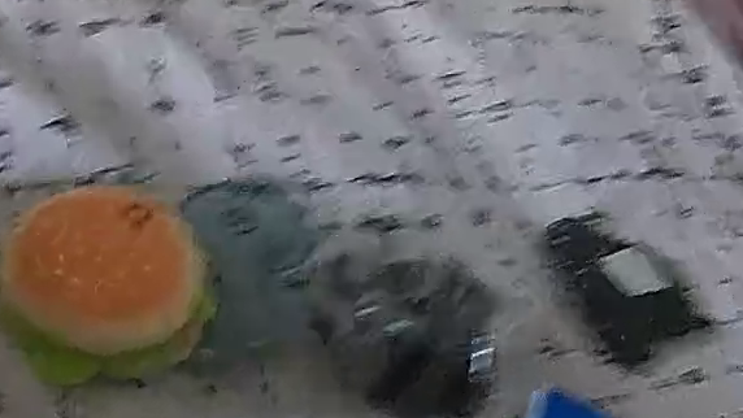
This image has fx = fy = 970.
**After a left-right mirror of this image, would the burger-shaped plush sit in the left or right half?**
Right.

**Say someone nudges the burger-shaped plush straight away from the middle of the picture. Would it slide right or left?**
Left.

